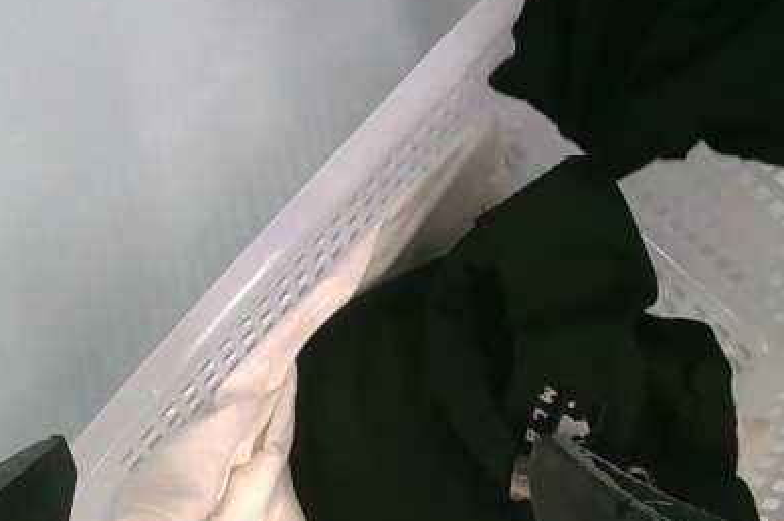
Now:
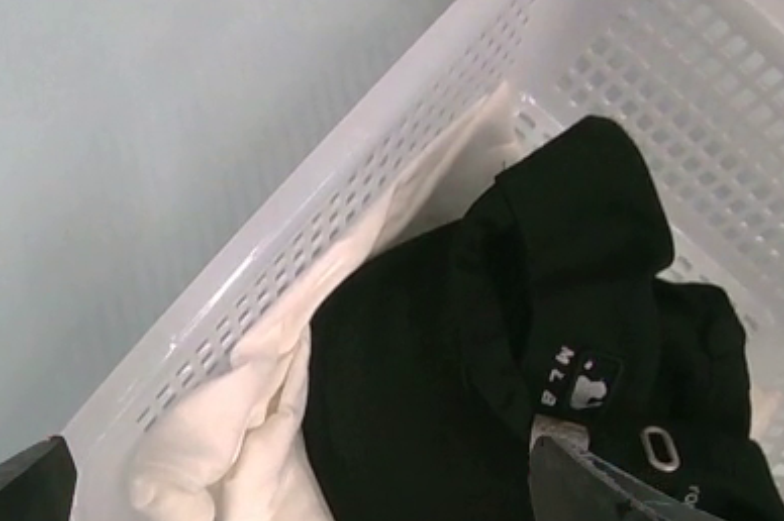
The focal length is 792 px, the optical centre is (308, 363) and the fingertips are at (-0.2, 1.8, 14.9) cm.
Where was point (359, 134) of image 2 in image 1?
[342, 177]
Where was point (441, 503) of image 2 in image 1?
out of view
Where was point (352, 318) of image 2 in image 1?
[338, 354]
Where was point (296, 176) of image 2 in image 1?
[280, 218]
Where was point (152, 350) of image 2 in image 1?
[138, 391]
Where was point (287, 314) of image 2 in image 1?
[274, 351]
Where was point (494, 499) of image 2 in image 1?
out of view
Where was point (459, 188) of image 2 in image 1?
[447, 223]
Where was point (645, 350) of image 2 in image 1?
[627, 389]
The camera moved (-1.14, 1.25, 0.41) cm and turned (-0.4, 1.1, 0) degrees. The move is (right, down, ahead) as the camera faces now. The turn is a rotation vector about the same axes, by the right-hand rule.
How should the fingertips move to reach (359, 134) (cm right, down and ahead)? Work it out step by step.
Match in image 1: (342, 177)
Lens distortion: small
With the camera's turn undone = (342, 177) rotated by (0.4, -1.1, 0) degrees = (327, 171)
Disparity in y = 171 - 134 = 37 px
Pixels from centre = 171 - 363 = -192 px
Depth = (focal length × move down - pixels from centre × move ahead) / disparity = (792 × 1.25 - (-192) × 0.41) / 37 = (990 - (-78.72)) / 37 = 1068.72 / 37 = 28.9 cm
Right of the camera = (x - centre x) × depth / focal length = (359 - 308) × 28.9 / 792 = 1.9 cm
Down from the camera = (y - centre y) × depth / focal length = (134 - 363) × 28.9 / 792 = -8.4 cm
Offset = (right, down, depth) - fingertips = (1.9, -8.4, 28.9) - (-0.2, 1.8, 14.9) = (2.1, -10.2, 14.0) cm
Between the fingers? no
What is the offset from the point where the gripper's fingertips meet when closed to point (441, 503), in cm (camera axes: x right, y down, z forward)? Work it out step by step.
Match in image 1: out of view, so can't triangulate
Estimated depth ≈ 29.5 cm
Right of the camera = (x - centre x) × depth / focal length = (441 - 308) × 29.5 / 792 = 5.0 cm
Down from the camera = (y - centre y) × depth / focal length = (503 - 363) × 29.5 / 792 = 5.2 cm
Offset = (right, down, depth) - fingertips = (5.0, 5.2, 29.5) - (-0.2, 1.8, 14.9) = (5.2, 3.4, 14.6) cm
Between the fingers? no
